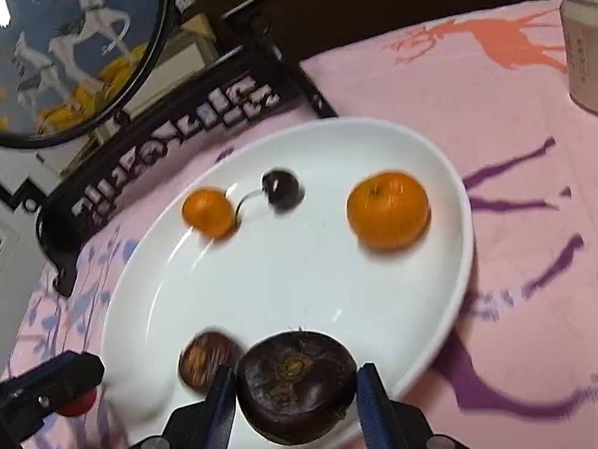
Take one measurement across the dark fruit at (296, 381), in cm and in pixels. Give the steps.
True size ≈ 3.8 cm
Opposite edges: (296, 331), (296, 444)
Size in the image = 444 − 331 = 113 px
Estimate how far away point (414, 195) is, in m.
0.18
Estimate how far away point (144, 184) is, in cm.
45.7
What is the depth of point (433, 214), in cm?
19.6
